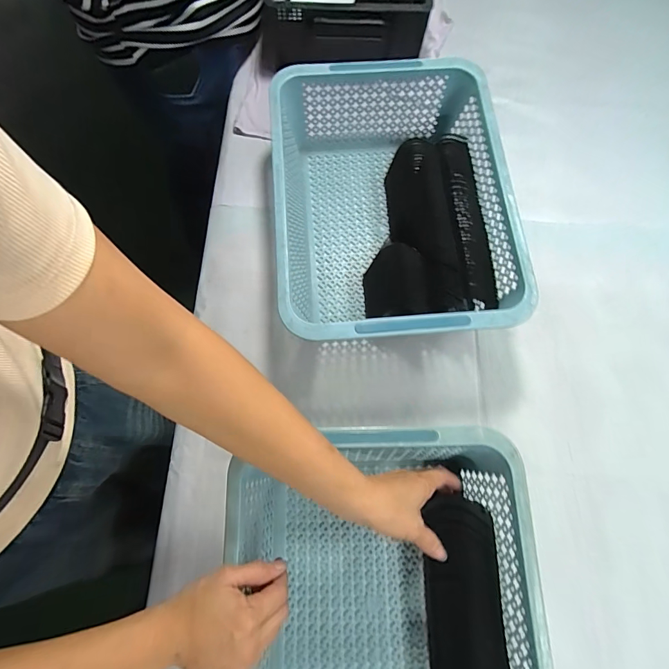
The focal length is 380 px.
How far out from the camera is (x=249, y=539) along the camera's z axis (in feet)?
1.25

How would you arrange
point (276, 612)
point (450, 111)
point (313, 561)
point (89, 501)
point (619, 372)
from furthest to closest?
1. point (450, 111)
2. point (619, 372)
3. point (313, 561)
4. point (89, 501)
5. point (276, 612)

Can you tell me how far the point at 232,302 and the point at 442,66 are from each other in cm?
44.0

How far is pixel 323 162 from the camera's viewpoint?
0.61 m

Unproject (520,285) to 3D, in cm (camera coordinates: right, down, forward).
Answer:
(21.8, -5.8, 44.1)

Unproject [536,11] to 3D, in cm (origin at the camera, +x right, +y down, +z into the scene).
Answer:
(38.5, -61.7, 71.7)

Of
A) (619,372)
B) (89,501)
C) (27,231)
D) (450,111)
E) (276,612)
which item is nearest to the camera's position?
(27,231)

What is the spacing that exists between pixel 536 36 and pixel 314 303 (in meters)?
0.67

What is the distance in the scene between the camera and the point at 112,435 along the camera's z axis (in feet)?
1.32

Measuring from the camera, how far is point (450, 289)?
489 mm

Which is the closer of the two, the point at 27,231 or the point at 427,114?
the point at 27,231

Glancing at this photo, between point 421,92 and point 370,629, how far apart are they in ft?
2.33

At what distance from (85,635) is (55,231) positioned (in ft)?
1.00

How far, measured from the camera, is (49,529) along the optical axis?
34.6cm

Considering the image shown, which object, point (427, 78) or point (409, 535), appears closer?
point (409, 535)

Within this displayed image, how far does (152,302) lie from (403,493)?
270 millimetres

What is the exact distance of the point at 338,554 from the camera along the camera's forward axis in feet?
1.50

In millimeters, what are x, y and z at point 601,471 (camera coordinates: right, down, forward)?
(347, 178, 489)

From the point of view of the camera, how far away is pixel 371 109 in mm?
566

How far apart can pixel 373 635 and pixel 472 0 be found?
3.509ft

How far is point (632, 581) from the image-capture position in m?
0.46

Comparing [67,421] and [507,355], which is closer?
[67,421]

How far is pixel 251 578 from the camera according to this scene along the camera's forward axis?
336 millimetres
